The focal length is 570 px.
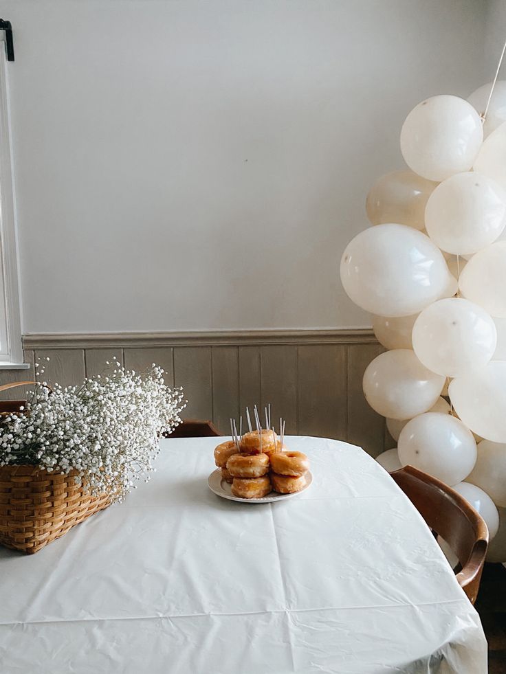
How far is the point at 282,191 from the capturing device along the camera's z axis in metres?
2.52

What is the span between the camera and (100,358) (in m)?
2.60

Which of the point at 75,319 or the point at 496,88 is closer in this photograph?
the point at 496,88

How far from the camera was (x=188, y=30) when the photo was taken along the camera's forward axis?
2.43m

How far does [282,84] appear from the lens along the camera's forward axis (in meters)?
2.47

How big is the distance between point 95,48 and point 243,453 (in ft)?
6.51

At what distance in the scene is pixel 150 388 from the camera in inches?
53.5

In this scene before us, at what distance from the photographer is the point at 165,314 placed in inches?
102

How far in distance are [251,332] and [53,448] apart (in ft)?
5.17

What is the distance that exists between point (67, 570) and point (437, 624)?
0.64m

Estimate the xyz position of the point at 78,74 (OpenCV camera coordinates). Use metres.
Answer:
(-0.75, -1.14, 2.46)

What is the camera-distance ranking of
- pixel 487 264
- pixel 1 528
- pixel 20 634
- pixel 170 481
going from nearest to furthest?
pixel 20 634, pixel 1 528, pixel 170 481, pixel 487 264

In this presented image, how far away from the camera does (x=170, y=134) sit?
2488 millimetres

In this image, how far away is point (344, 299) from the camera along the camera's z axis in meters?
2.59

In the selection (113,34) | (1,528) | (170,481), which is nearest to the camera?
(1,528)

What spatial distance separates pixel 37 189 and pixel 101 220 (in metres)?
0.31

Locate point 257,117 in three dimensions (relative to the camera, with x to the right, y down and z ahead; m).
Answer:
(0.02, -0.96, 2.48)

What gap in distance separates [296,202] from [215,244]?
1.34ft

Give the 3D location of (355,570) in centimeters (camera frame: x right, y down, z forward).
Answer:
(18, 42, 101)

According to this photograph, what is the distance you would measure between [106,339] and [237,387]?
636 mm

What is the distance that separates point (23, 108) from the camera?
97.3 inches

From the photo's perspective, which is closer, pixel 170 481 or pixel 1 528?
pixel 1 528

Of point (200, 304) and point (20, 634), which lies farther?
point (200, 304)
